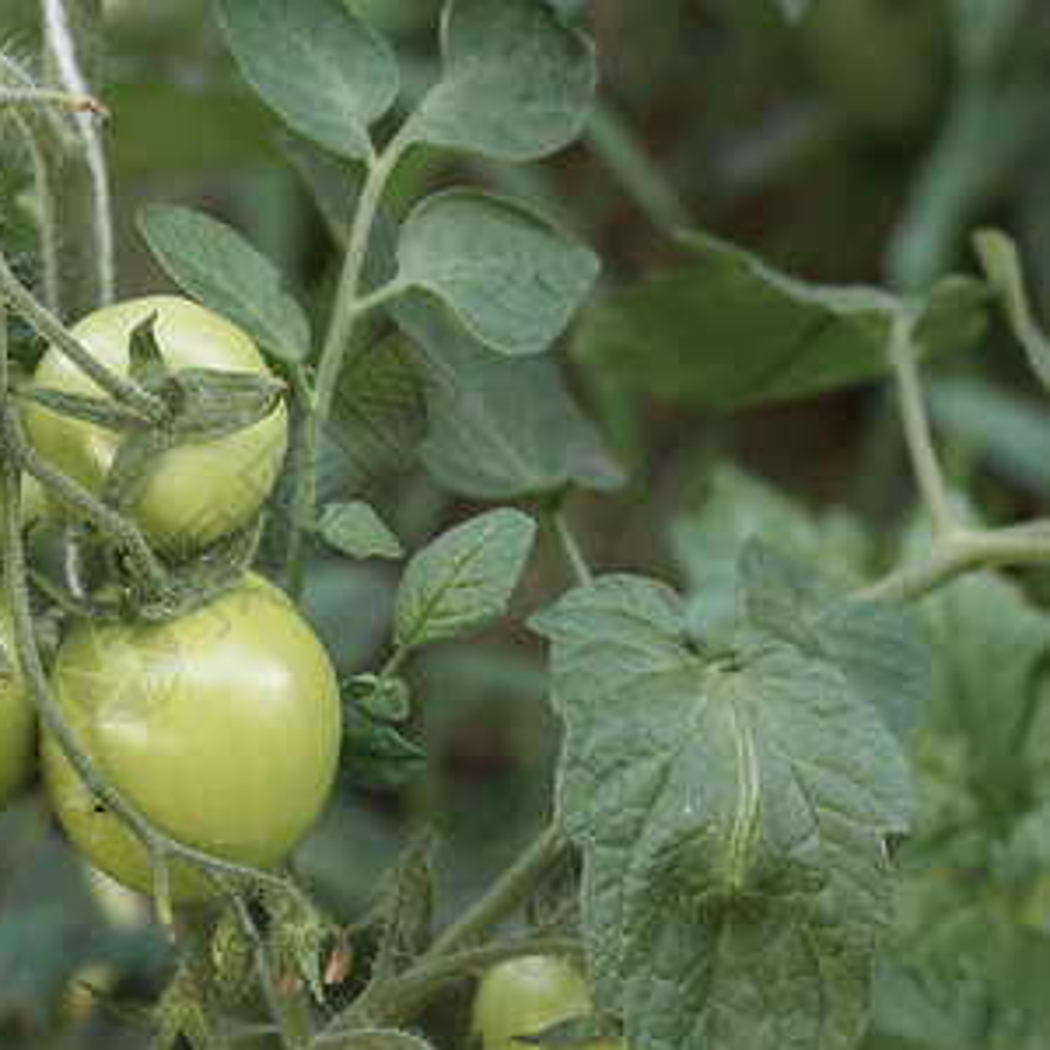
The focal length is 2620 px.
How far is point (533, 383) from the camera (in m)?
0.693
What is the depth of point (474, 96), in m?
0.624
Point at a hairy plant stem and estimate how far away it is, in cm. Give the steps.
Location: (334, 358)
Edges: (285, 589), (407, 124)
Apparent span = √((407 - 285)² + (589 - 124)²) = 481 px
Real span ≈ 10.5 cm
Distance from the camera = focal length × real span / apparent span = 2620 × 10.5 / 481 = 57.2 cm
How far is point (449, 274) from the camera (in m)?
0.590
